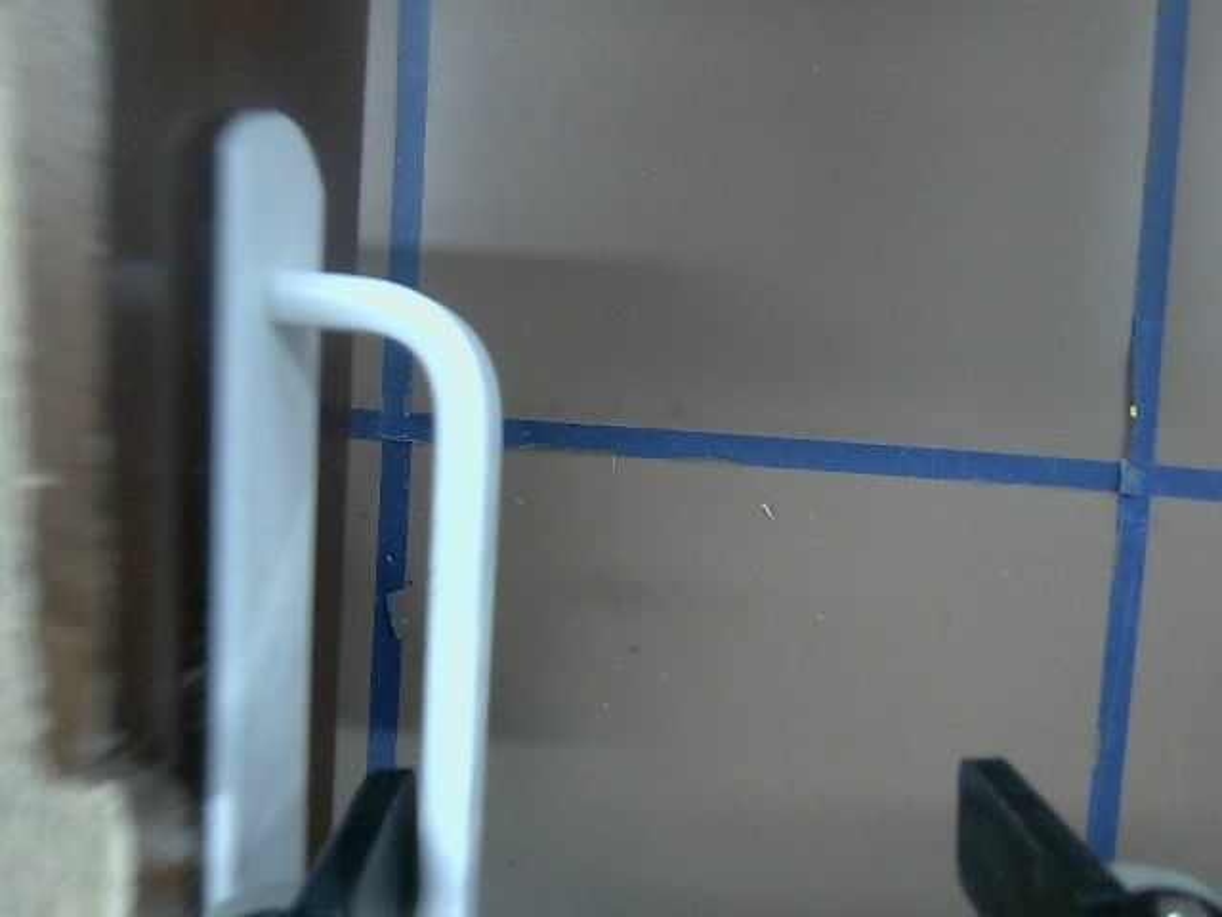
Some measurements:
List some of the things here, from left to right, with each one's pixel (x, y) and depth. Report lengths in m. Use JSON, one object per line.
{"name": "white door handle", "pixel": [273, 302], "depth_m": 0.130}
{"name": "blue tape", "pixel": [413, 37], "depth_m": 0.287}
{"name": "blue tape", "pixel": [818, 455], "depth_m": 0.289}
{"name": "blue tape", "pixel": [1131, 633], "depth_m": 0.288}

